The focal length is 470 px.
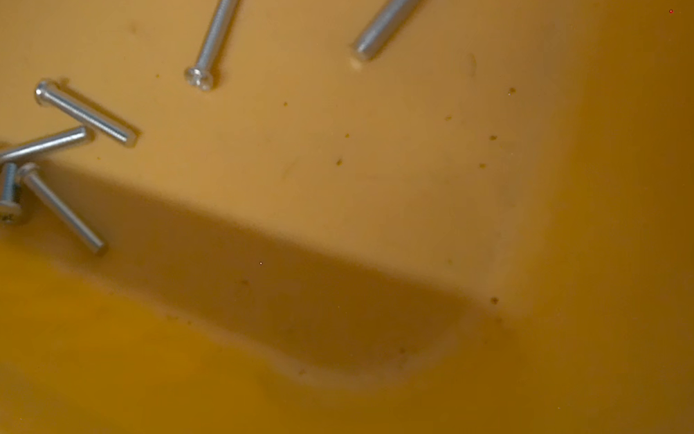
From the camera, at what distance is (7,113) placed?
0.395ft

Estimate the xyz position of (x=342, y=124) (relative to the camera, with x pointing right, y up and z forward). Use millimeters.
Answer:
(-2, 21, 117)

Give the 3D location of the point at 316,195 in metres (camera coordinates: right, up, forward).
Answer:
(-0.008, 0.005, 0.114)

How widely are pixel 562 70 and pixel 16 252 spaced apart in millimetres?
140

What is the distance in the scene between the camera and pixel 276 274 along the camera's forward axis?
11.0cm

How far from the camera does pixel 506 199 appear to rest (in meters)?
0.11

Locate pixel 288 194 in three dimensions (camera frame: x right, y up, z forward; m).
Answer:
(-0.015, 0.005, 0.114)

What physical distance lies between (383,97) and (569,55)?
4.0 cm

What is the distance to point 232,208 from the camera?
11.3cm

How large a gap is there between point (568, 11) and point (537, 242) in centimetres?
5.0

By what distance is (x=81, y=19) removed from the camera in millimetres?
127

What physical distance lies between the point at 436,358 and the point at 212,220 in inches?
2.30

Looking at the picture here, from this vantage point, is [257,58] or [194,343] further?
[257,58]

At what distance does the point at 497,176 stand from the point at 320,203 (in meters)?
0.04

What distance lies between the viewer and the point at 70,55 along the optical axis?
12.4 centimetres

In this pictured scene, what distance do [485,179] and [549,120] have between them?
18 millimetres

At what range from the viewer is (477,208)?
4.42 inches

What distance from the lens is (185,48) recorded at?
4.85 inches

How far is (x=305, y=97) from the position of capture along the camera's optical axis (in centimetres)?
11.9
